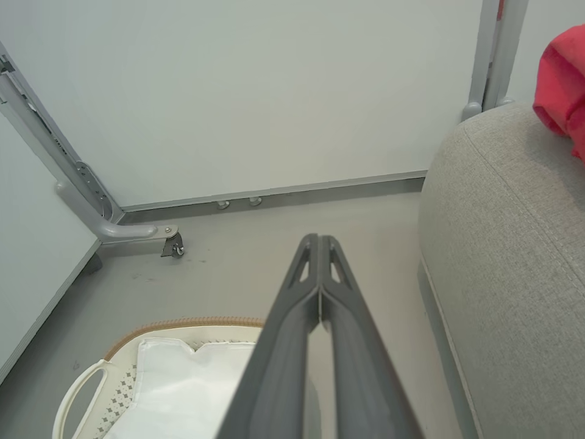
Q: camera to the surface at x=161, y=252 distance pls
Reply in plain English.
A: Along the camera's viewing axis, the surface at x=161, y=252 is 83.9 centimetres out.
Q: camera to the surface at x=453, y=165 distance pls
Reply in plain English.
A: Along the camera's viewing axis, the surface at x=453, y=165 is 36.9 centimetres out.
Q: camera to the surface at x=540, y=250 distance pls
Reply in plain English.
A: Along the camera's viewing axis, the surface at x=540, y=250 is 22.9 centimetres out.
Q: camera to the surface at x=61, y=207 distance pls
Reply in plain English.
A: Along the camera's viewing axis, the surface at x=61, y=207 is 70.8 centimetres out.
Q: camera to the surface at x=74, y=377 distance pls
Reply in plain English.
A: Along the camera's viewing axis, the surface at x=74, y=377 is 60.9 centimetres out.
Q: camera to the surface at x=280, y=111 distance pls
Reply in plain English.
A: Along the camera's viewing axis, the surface at x=280, y=111 is 67.9 centimetres out.
